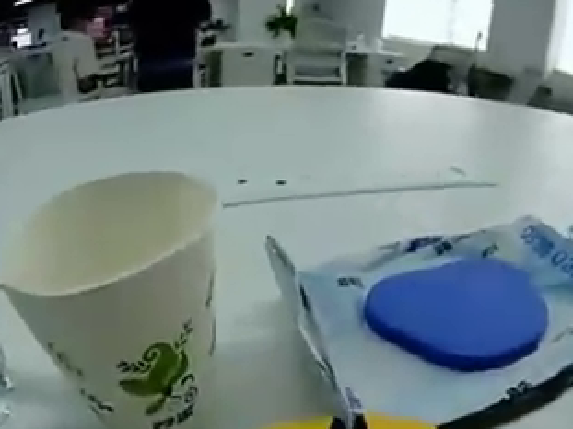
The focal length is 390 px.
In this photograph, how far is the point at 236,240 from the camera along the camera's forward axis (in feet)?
0.826

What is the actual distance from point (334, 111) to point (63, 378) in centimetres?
55.8

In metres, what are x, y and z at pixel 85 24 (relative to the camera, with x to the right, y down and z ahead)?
(-1.498, -1.403, 2.343)

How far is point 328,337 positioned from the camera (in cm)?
16.2

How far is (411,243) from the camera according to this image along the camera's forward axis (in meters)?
0.234

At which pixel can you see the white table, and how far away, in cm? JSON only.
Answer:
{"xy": [317, 148], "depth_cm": 43.4}

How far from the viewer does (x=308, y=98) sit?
28.35 inches

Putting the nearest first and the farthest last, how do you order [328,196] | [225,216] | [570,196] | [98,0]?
[225,216], [328,196], [570,196], [98,0]

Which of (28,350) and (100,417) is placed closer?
(100,417)

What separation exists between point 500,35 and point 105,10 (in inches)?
118.43

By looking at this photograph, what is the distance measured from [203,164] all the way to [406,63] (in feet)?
10.473

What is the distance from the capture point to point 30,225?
0.357 ft

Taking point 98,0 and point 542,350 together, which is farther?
point 98,0

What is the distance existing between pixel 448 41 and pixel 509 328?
371.5 centimetres

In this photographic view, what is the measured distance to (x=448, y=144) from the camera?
0.488 m

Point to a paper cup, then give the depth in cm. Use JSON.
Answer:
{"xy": [120, 304], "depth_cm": 8.4}

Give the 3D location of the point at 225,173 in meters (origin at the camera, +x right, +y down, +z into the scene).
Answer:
(-0.056, -0.038, 0.356)

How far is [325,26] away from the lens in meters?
2.904

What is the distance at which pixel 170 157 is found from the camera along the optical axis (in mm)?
398
